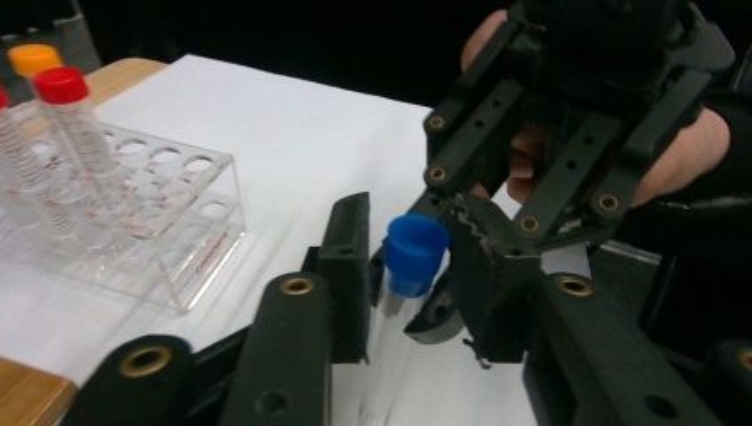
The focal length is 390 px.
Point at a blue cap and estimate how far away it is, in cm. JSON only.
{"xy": [412, 254], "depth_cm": 10.0}
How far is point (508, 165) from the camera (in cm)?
16.6
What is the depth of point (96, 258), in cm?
25.2
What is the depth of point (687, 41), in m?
0.122
